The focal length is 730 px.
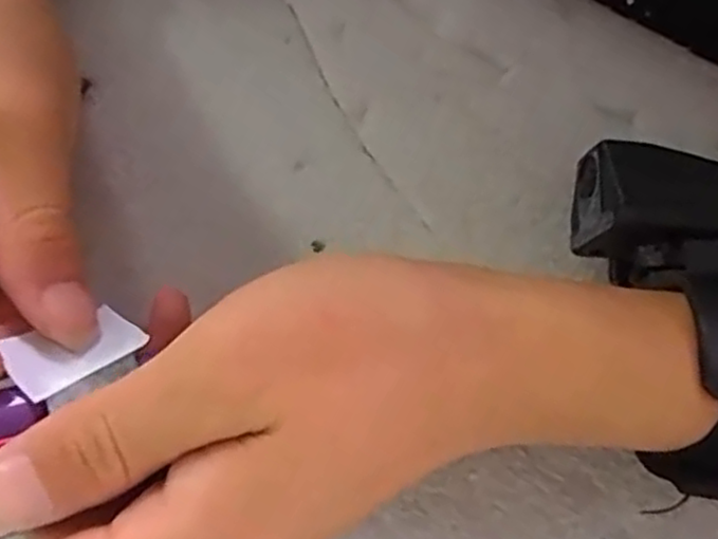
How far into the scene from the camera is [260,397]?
13.8 cm

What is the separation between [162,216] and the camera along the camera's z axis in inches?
9.12

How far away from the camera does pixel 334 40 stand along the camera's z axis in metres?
0.251

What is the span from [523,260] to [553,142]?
0.142 feet

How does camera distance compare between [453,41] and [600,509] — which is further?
[453,41]

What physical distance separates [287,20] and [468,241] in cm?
10.1

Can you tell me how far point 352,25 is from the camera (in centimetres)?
25.1

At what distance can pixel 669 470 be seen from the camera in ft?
0.546

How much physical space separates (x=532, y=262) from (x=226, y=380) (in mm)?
116

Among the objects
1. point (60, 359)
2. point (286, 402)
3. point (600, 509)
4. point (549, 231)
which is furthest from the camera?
point (549, 231)

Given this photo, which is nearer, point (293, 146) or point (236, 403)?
point (236, 403)

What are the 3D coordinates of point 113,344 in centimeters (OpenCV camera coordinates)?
(-5.9, 1.8, 18.2)

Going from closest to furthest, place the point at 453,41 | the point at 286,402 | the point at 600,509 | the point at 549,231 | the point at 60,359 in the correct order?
the point at 286,402
the point at 60,359
the point at 600,509
the point at 549,231
the point at 453,41

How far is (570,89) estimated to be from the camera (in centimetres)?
24.3

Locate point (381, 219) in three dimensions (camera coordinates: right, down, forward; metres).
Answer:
(0.007, -0.016, 0.232)

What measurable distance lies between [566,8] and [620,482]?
16.1cm

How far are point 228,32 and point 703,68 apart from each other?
6.37 inches

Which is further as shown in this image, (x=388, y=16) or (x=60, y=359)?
(x=388, y=16)

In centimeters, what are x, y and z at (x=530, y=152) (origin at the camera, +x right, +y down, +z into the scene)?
(5.6, -3.8, 23.5)

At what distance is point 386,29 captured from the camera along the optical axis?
248mm

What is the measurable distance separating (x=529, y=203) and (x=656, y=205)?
0.167 feet

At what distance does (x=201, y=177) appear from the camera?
237 millimetres

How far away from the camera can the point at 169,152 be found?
23.9cm
